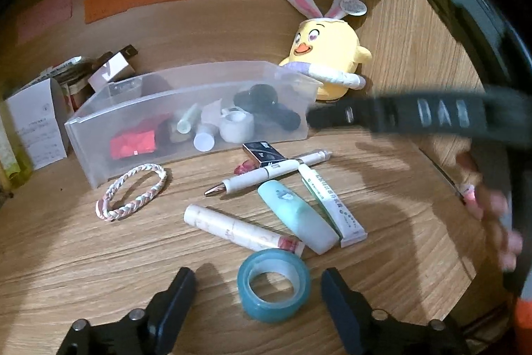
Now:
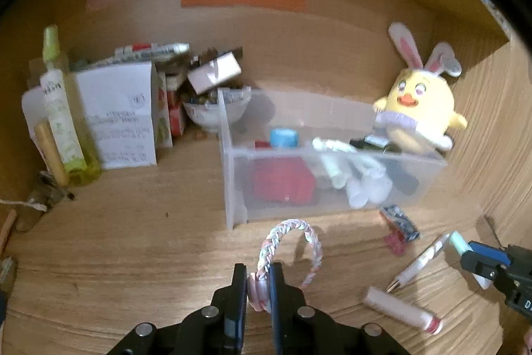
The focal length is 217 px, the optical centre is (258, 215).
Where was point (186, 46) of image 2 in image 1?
[80, 57]
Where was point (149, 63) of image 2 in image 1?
[49, 79]
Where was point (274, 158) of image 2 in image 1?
[99, 118]
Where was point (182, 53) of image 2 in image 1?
[78, 63]
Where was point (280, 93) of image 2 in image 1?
[155, 72]
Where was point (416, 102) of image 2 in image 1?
[310, 47]
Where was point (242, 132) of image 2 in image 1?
hidden
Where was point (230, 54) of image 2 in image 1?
[118, 53]
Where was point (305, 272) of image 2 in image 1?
[138, 210]
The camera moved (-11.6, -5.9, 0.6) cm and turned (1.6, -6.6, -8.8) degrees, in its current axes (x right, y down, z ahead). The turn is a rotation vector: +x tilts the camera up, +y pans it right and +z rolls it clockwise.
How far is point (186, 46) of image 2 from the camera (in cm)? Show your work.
Same point in image 1: (80, 57)
Lens distortion: too large to triangulate
Depth ≈ 19.5 cm
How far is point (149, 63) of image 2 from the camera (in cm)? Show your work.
Same point in image 1: (49, 79)
Lens distortion: too large to triangulate
Depth ≈ 16.1 cm
